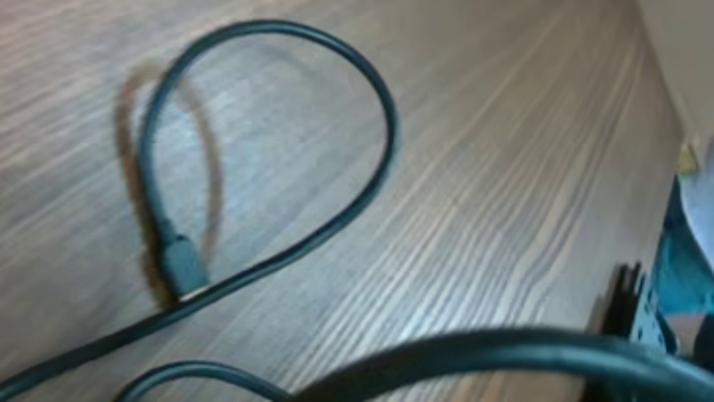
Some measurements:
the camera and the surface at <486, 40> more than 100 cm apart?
No

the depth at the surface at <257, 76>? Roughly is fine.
30 cm

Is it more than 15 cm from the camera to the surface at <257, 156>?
Yes

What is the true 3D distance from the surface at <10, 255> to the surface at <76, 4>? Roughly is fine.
10 cm

